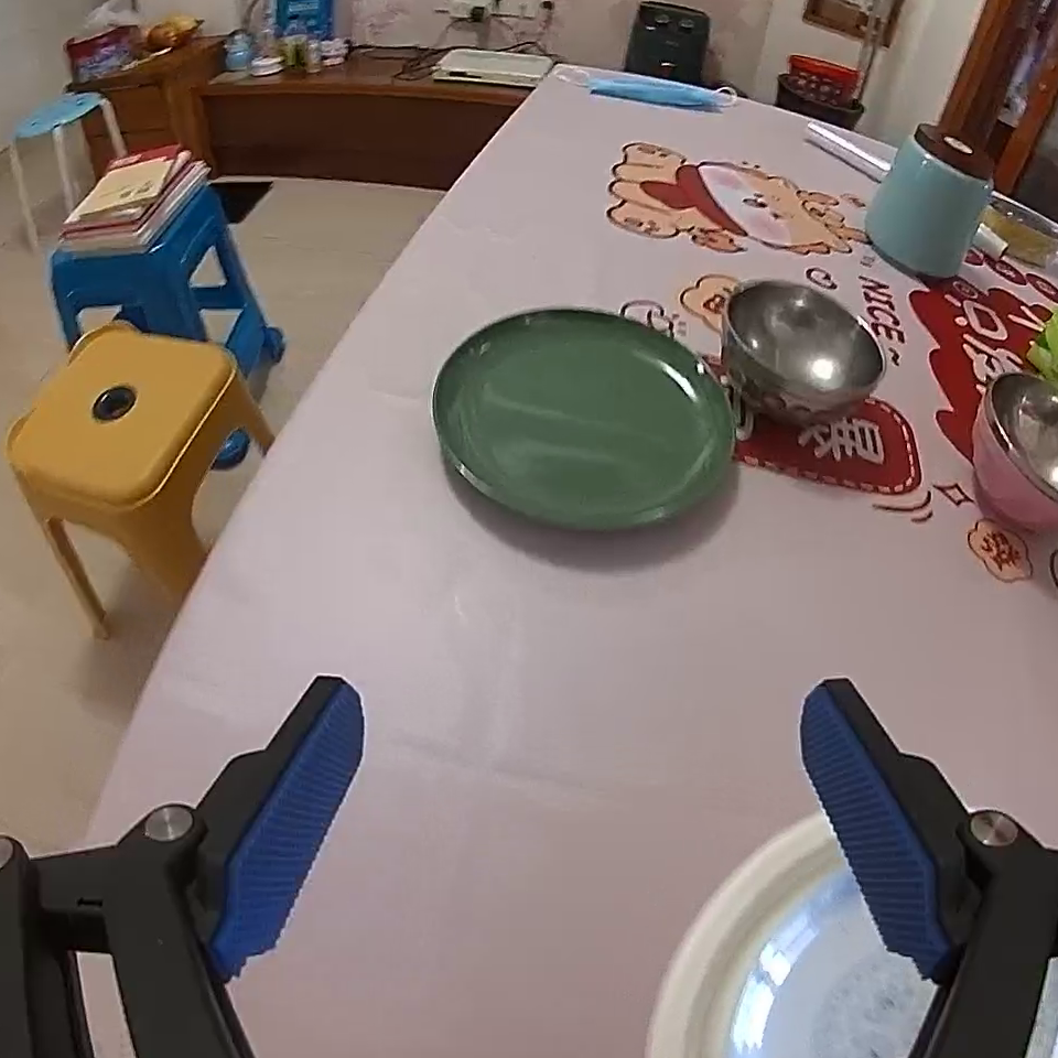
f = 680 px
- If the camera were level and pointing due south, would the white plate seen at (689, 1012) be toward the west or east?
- West.
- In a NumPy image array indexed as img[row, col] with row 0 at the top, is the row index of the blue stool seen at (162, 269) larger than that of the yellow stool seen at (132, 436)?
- No.
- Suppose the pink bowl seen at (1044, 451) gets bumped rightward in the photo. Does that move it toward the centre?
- No.
